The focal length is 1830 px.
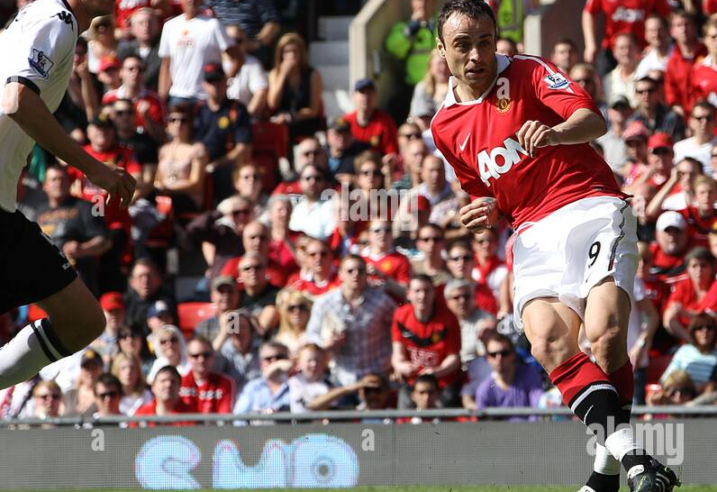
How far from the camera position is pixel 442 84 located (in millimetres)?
18138

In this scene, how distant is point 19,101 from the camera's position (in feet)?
24.7

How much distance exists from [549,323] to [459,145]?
3.31 ft

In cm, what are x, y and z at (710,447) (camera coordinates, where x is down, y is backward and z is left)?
(149, -1346, -260)

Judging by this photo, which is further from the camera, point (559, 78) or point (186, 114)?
point (186, 114)

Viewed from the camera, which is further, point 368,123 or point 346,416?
point 368,123

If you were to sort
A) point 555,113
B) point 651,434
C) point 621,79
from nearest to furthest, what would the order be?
point 555,113 → point 651,434 → point 621,79

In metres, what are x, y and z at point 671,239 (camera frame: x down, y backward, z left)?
(-0.06, -15.28, -2.62)

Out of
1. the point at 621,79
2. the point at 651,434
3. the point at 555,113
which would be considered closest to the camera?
the point at 555,113

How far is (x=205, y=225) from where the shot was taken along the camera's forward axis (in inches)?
680

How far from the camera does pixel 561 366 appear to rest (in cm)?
809

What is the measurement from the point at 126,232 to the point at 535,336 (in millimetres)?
9270

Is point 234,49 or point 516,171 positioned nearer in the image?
point 516,171

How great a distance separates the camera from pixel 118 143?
57.8 ft

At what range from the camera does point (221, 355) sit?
15.5m

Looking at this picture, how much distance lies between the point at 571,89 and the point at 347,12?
13.1 metres

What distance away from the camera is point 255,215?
17.4 metres

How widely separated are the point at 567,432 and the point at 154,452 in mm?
3237

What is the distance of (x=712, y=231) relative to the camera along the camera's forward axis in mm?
15436

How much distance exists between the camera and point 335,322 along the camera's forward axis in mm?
15313

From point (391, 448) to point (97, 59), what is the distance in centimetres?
725

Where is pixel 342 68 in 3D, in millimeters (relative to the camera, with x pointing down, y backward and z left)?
(-1981, -20332, 175)

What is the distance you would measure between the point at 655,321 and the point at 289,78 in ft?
18.3
